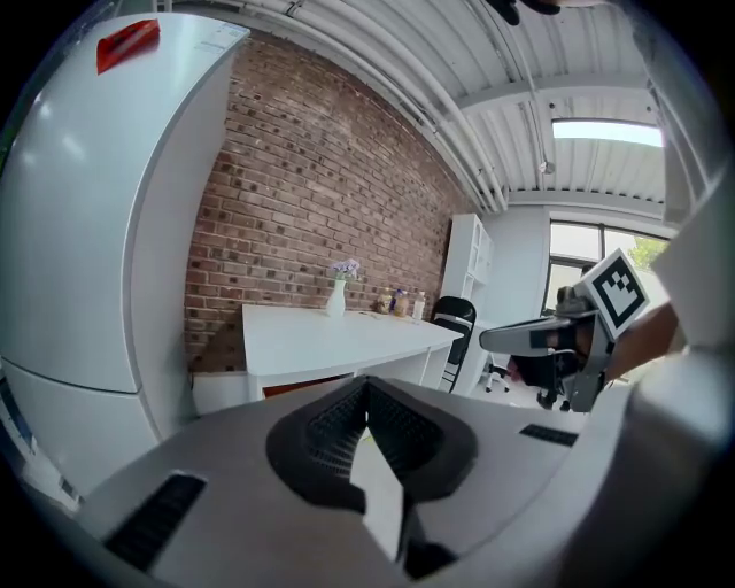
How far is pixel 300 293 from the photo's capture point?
959mm

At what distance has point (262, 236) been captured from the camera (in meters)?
0.774

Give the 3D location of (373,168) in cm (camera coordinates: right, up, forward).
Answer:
(4.8, 91.0, 110.7)

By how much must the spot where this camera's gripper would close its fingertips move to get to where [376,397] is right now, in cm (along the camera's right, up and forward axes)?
(-0.3, -0.9, -1.6)

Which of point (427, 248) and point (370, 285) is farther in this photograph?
point (427, 248)

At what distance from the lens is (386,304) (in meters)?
1.310

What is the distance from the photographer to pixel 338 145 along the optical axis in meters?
0.905

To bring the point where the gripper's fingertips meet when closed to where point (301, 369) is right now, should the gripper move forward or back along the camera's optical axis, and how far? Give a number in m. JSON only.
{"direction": "forward", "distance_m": 0.271}

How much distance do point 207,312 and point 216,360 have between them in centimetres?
25.9

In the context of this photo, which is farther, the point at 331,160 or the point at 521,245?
the point at 521,245

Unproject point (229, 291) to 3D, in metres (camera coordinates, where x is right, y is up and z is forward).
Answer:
(-0.672, 0.009, 0.717)

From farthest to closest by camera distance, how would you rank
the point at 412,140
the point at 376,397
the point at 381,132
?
the point at 412,140 > the point at 381,132 > the point at 376,397

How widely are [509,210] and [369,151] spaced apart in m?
2.773

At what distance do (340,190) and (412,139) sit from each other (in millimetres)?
1056

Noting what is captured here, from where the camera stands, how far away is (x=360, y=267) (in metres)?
1.193

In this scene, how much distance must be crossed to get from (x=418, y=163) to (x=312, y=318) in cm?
166.1

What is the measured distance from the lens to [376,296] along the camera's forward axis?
1.342 m

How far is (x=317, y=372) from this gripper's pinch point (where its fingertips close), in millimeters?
434

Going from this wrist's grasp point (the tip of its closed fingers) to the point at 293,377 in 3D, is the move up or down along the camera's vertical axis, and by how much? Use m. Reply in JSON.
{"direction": "down", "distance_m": 0.178}

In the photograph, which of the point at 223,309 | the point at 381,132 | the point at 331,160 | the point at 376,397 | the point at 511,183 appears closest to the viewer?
the point at 376,397

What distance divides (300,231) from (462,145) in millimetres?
1922

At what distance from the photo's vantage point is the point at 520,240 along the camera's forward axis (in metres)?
2.207

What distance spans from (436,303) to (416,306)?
30.93 inches

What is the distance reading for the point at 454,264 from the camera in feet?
5.827

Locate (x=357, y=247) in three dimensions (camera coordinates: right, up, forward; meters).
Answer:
(-0.064, 0.308, 1.150)

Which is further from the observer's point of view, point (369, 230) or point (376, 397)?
point (369, 230)

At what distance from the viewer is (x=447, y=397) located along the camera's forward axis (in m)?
0.073
